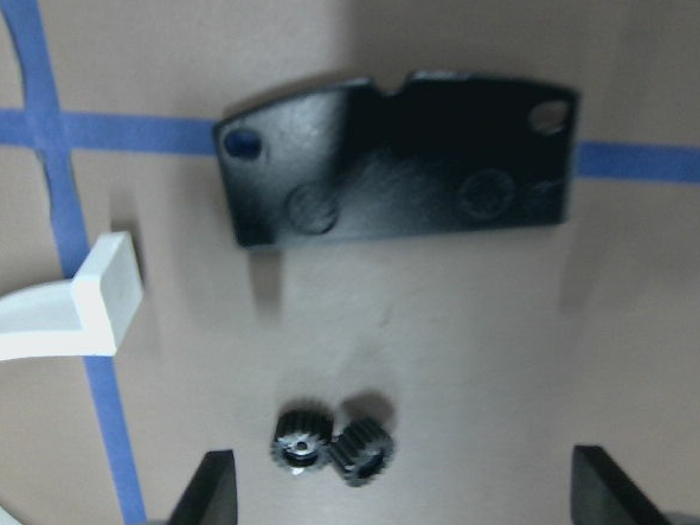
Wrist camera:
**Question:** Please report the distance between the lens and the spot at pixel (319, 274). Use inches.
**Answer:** About 6.6 in.

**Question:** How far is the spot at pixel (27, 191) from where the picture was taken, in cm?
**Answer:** It's roughly 15.6 cm from the lens.

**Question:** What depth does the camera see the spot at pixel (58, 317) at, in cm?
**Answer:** Maybe 15.7 cm.

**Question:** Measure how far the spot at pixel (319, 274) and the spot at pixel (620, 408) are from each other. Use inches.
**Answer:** Approximately 4.5 in.

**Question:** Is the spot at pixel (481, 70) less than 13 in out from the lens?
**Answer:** yes

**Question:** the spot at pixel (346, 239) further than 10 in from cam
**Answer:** no

